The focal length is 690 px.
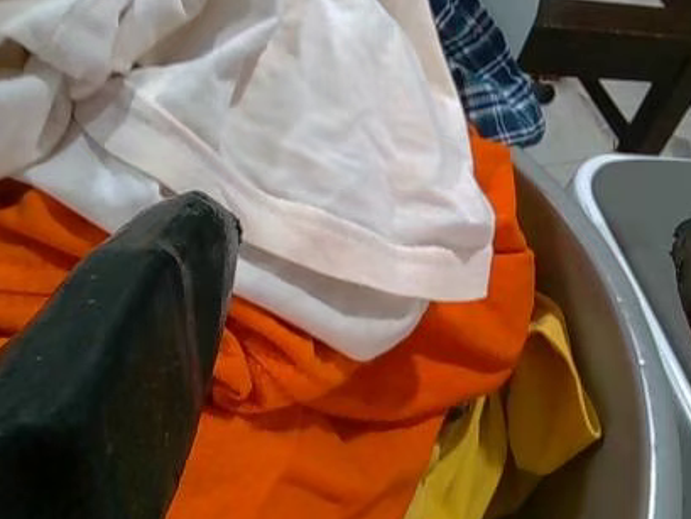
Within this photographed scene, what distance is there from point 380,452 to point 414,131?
0.102 m

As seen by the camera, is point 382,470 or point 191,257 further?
point 382,470

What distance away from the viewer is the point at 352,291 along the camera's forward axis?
17.9cm

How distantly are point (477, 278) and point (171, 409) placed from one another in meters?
0.141

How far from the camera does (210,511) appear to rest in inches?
6.52

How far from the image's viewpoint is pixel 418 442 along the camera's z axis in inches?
9.34

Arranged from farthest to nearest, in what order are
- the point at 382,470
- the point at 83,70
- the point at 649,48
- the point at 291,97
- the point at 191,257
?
the point at 649,48 > the point at 382,470 > the point at 291,97 > the point at 83,70 > the point at 191,257

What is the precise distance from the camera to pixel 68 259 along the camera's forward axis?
0.158 m

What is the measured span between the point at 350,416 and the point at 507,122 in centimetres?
17.4

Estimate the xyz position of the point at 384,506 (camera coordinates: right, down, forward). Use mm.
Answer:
(13, 76, 217)

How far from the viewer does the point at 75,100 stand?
0.160 m

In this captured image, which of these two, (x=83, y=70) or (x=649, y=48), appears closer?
(x=83, y=70)

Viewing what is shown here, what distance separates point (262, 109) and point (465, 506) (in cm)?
18.7

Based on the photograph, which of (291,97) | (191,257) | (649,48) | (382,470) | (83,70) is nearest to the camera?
(191,257)

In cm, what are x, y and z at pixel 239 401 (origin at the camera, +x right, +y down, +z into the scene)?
(-2.5, 3.4, 16.9)

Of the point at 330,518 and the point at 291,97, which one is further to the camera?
the point at 330,518

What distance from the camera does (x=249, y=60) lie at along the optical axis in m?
0.164

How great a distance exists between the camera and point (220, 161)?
157 millimetres

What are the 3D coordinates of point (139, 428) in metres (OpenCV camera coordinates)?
(-0.021, 0.017, 0.072)

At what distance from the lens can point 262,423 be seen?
0.586 ft

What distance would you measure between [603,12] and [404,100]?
67.5 cm

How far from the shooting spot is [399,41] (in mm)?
203

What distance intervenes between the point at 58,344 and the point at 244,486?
116 millimetres
